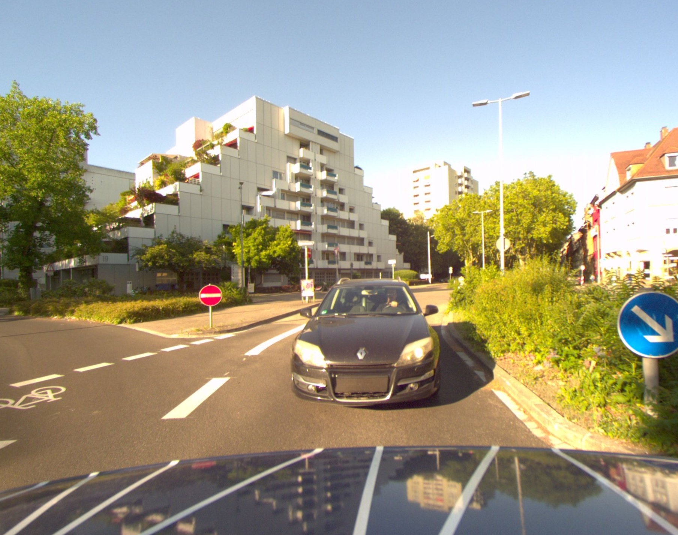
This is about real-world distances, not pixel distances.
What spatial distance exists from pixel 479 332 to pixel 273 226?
37783mm

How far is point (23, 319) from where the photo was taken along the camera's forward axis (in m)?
17.1

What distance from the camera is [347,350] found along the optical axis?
3.82m

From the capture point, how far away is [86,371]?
22.2 feet

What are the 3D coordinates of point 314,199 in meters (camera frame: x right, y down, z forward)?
(-3.30, -10.36, 53.19)

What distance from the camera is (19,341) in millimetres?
10735

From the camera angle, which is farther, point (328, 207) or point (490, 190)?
point (328, 207)

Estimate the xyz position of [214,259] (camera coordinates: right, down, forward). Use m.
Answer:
(-11.85, -0.68, 35.20)

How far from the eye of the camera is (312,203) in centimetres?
5285

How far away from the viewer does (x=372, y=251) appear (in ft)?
204

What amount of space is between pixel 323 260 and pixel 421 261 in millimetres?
28664

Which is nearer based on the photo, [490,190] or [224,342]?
[224,342]

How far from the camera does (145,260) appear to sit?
104ft

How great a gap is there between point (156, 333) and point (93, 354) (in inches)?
104

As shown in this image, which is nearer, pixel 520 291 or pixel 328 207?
pixel 520 291

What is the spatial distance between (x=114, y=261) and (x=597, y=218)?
65866 mm

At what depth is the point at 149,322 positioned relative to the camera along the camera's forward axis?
13.3 m

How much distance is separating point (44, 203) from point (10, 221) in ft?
8.04

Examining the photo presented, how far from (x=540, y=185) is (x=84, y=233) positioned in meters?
47.4

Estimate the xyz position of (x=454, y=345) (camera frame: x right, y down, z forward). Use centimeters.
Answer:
(252, 170, 707)

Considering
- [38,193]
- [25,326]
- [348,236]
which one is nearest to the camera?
[25,326]

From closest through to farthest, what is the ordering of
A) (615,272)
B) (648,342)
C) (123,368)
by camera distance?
(648,342), (123,368), (615,272)

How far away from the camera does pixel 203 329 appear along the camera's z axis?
447 inches
